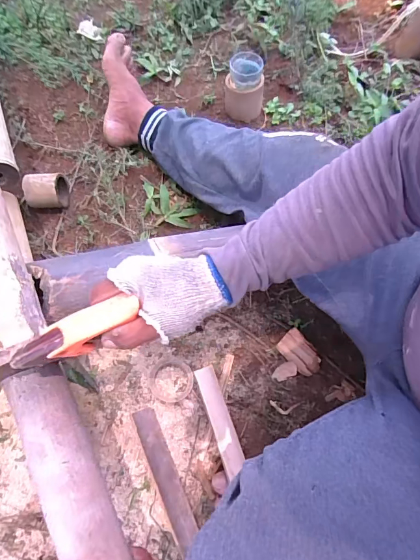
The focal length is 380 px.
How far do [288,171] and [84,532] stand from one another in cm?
49.3

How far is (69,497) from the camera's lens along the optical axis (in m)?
0.39

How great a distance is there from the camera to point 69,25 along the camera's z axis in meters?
0.89

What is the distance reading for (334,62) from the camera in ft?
2.85

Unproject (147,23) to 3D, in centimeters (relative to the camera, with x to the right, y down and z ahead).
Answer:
(-14.8, -61.4, 90.5)

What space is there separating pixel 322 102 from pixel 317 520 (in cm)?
83.3

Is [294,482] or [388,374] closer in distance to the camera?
[294,482]

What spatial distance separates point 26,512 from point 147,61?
0.90 metres

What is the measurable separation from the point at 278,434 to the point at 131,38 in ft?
2.98

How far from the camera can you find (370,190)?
13.16 inches

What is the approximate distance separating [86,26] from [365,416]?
3.342 ft

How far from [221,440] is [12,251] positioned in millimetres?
384

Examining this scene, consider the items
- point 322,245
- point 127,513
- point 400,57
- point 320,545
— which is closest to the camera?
point 320,545

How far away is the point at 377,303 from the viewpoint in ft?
1.48

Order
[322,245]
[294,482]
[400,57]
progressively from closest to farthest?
1. [294,482]
2. [322,245]
3. [400,57]

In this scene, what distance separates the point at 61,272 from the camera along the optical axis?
516 millimetres

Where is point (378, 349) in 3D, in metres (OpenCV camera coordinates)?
(0.192, 0.079, 0.432)

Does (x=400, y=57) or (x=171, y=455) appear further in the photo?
(x=400, y=57)

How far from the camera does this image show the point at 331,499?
19.9cm

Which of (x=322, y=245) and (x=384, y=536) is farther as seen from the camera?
(x=322, y=245)

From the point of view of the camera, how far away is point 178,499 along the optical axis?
517mm

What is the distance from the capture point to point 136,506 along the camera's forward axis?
53.5 cm

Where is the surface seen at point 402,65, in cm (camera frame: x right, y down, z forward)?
(43.2, -48.1, 85.2)
